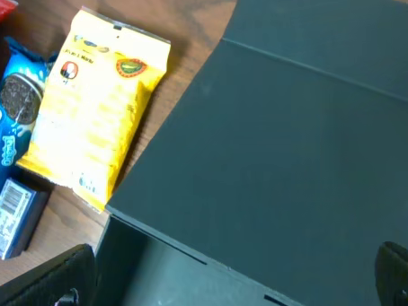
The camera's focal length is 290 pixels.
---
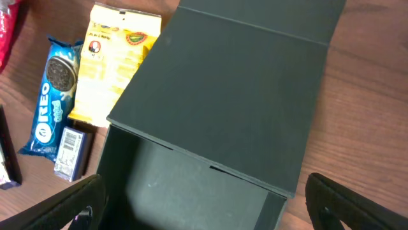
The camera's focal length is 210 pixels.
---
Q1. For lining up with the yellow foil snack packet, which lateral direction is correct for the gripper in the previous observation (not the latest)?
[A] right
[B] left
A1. B

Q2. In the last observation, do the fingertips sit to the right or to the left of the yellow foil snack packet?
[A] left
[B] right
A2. B

